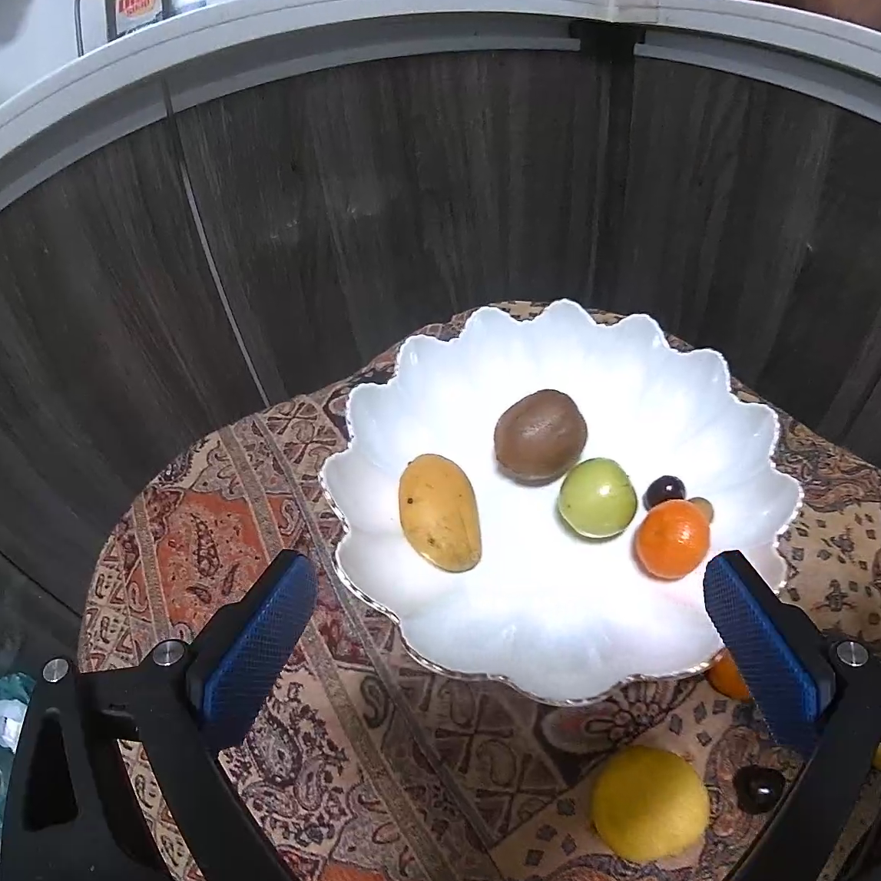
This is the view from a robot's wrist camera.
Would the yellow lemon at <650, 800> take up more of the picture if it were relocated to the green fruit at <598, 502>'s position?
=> no
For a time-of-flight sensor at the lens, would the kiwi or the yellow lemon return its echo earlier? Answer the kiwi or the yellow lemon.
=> the yellow lemon
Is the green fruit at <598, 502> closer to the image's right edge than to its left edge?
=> yes
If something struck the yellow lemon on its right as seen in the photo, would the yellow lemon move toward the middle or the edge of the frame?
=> the middle
